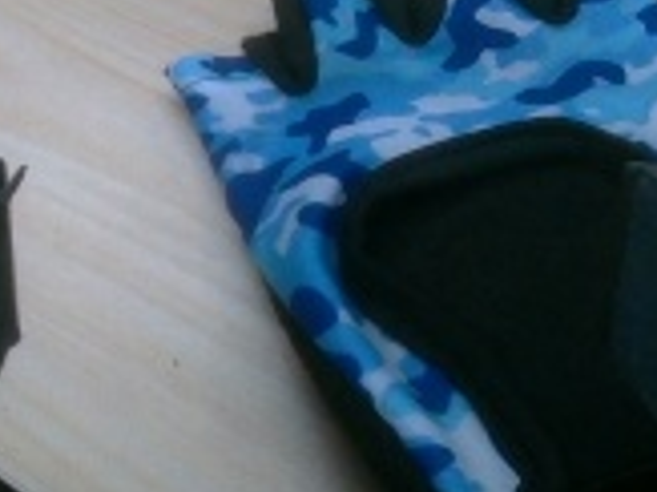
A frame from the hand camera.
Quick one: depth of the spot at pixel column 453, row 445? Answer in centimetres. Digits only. 12.7
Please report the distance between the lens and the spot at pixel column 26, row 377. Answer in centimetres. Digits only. 14.2
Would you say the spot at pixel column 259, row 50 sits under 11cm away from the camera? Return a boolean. false
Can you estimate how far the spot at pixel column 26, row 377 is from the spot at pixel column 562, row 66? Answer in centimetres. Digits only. 10.8
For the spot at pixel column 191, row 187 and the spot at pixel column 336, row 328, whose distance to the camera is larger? spot at pixel column 191, row 187
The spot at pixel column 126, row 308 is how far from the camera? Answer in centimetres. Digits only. 14.7
